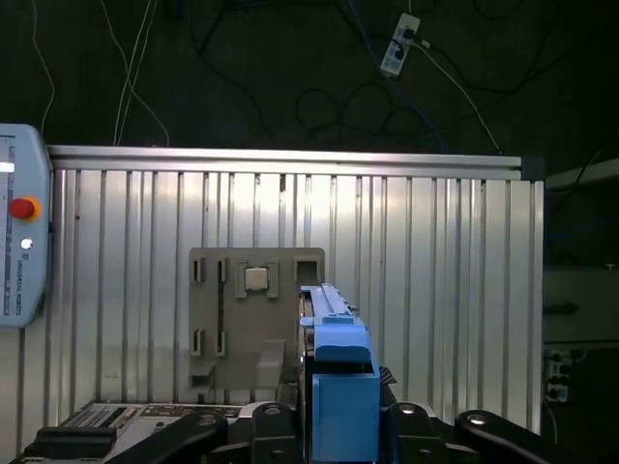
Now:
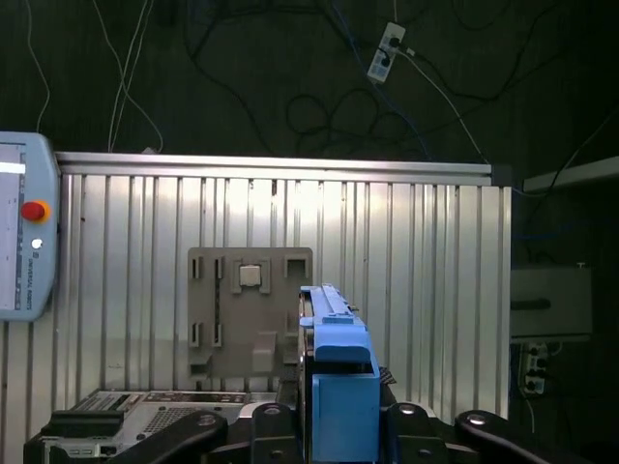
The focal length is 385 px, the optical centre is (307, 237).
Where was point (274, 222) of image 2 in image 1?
[282, 221]
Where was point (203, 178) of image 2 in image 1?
[206, 172]
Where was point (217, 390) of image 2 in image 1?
[220, 402]
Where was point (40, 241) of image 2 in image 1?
[29, 241]
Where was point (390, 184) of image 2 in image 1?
[409, 178]
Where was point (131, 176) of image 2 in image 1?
[128, 171]
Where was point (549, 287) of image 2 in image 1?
[577, 290]
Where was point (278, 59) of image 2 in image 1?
[287, 52]
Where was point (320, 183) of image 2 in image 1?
[333, 177]
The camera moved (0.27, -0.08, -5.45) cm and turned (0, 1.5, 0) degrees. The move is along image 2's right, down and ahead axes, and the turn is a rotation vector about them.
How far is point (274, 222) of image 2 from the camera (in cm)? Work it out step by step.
Match in image 1: (282, 221)
Lens distortion: small
With the camera's turn undone = (282, 221) rotated by (0, -1.5, 0) degrees = (272, 221)
Parallax in x = 272 - 274 = -2 px, too small to triangulate
Depth: about 65.1 cm
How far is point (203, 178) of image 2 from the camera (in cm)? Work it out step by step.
Match in image 1: (206, 172)
Lens distortion: small
With the camera's turn undone = (206, 172) rotated by (0, -1.5, 0) degrees = (195, 172)
Parallax in x = 195 - 203 = -8 px, too small to triangulate
Depth: about 64.9 cm
